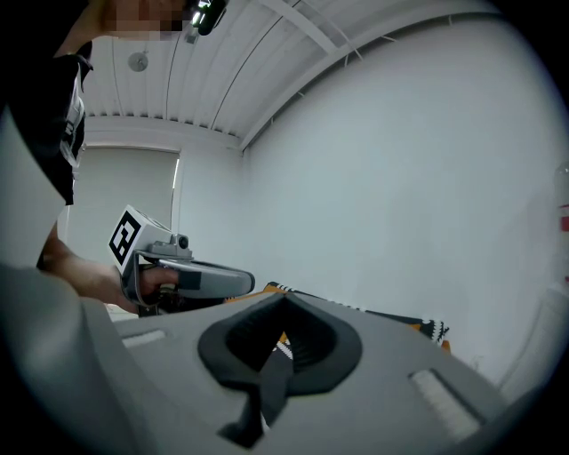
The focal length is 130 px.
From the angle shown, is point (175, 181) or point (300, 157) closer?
point (300, 157)

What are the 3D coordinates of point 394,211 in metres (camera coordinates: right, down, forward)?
(0.598, -0.074, 0.620)

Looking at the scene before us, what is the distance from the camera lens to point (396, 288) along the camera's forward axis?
22.69 inches

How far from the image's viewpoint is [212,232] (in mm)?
1542

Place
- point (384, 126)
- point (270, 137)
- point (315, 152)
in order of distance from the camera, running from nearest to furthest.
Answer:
1. point (384, 126)
2. point (315, 152)
3. point (270, 137)

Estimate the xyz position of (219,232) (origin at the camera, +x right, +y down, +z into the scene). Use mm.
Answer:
(-839, 88, 1588)

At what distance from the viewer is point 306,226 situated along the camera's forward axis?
3.509ft

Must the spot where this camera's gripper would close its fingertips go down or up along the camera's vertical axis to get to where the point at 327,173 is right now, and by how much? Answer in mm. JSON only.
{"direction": "up", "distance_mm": 440}

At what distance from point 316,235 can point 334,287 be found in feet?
1.30

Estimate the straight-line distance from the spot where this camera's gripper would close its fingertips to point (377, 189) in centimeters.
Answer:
84.2

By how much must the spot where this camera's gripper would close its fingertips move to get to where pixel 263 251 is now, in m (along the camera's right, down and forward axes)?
(-0.241, 0.234, 1.364)

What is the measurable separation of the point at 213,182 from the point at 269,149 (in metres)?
0.85

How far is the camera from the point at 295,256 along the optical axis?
1.14 m

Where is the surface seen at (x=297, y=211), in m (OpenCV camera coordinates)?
(0.100, -0.124, 1.145)

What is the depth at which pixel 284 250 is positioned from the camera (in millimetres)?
1247

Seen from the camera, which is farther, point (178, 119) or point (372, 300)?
point (178, 119)

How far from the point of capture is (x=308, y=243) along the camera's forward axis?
1.05 metres

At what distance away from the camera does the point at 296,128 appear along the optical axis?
1.19 meters

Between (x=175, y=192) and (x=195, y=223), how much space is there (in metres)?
0.47

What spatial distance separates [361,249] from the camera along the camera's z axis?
752 mm

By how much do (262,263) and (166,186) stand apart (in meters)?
1.56

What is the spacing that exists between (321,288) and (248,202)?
1391 millimetres

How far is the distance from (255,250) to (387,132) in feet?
5.41

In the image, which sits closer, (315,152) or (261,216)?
(315,152)

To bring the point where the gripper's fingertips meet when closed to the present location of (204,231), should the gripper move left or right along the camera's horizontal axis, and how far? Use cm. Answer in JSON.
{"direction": "left", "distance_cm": 99.1}

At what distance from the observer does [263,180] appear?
5.071 ft

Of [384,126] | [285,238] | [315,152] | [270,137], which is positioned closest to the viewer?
[384,126]
